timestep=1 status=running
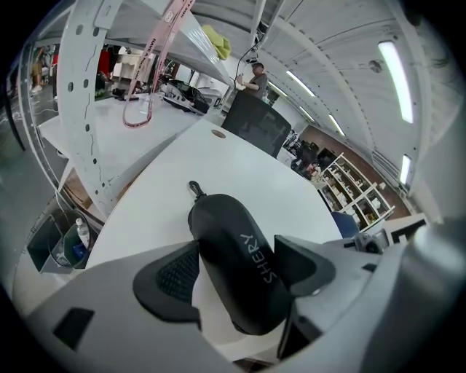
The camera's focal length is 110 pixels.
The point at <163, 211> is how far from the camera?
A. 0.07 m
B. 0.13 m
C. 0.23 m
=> B.
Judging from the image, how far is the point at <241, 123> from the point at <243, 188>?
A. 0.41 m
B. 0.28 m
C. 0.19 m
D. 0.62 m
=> D.
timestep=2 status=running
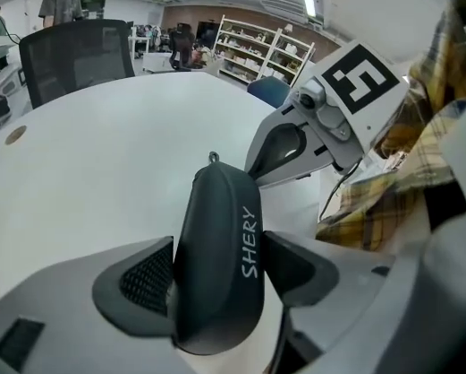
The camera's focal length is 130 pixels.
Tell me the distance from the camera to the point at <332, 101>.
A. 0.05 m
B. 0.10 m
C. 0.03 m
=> B.
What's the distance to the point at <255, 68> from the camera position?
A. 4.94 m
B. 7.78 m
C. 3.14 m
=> C.
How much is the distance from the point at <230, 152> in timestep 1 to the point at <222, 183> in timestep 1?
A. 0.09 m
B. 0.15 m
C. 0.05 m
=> B.
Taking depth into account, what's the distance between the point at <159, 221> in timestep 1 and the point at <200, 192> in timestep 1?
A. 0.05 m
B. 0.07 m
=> B.
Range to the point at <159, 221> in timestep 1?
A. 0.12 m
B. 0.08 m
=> A.
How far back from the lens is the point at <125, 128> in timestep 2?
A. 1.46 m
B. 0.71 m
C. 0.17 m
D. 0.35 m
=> C.
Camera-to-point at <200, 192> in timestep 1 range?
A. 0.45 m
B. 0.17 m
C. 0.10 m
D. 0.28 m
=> B.
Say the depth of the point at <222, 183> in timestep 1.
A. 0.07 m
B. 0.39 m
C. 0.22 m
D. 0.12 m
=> C.
